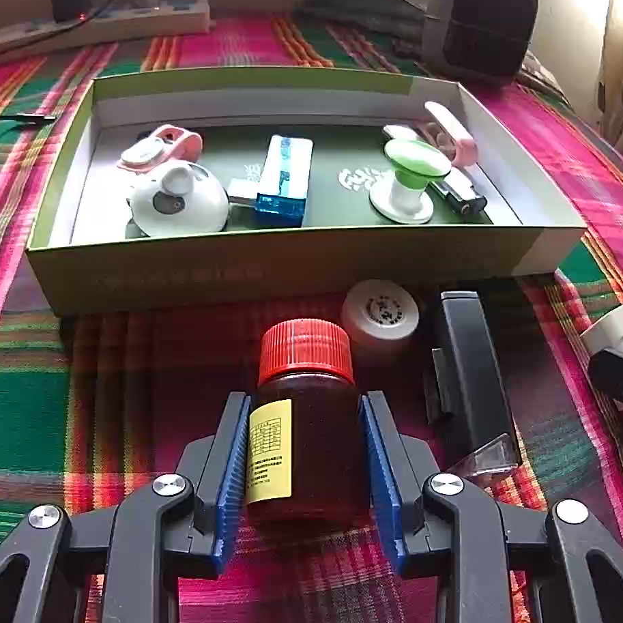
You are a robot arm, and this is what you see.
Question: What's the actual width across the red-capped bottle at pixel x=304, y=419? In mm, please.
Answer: Around 28mm, I'd say.

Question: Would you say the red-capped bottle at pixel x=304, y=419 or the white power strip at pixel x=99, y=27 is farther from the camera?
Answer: The white power strip is deeper.

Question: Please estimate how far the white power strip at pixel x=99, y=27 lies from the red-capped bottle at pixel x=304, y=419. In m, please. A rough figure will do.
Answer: Roughly 0.43m.

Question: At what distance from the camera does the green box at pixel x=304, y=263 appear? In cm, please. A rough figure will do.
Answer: The green box at pixel x=304, y=263 sits about 15cm away.

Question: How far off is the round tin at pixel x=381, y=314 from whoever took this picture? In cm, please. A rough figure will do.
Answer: Maybe 14cm.

